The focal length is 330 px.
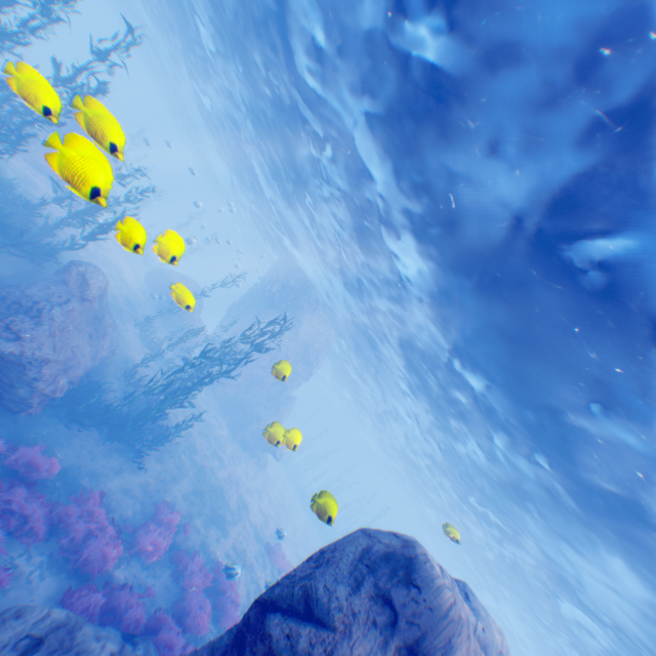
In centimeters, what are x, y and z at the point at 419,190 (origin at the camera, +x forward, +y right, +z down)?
(1060, 297, -446)

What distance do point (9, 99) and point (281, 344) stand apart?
21.9 meters

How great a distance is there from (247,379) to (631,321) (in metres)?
27.9

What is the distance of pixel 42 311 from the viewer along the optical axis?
10.3 meters

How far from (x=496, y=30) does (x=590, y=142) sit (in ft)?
9.23

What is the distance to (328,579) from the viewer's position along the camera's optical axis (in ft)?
17.6

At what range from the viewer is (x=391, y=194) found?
39.7ft

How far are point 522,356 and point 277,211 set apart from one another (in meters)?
22.4

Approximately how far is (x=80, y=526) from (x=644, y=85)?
15.5 meters

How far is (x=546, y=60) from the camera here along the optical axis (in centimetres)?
584

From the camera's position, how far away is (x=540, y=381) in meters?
10.6

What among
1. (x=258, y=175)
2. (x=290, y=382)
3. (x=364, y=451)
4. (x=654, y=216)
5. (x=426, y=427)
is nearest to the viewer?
(x=654, y=216)

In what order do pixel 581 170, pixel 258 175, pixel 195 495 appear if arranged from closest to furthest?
pixel 581 170 → pixel 195 495 → pixel 258 175

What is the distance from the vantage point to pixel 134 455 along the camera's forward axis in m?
13.9

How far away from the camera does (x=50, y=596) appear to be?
7.77 metres

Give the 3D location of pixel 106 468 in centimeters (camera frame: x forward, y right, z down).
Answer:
(1233, -834, 530)

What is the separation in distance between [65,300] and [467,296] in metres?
14.3

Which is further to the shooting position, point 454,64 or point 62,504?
point 62,504

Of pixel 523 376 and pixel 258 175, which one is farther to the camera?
pixel 258 175

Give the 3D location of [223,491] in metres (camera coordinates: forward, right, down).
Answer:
(18.06, -5.73, 9.00)

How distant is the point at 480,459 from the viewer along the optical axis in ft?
60.5

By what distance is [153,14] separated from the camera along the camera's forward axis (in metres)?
27.6

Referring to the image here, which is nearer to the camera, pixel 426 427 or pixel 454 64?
pixel 454 64
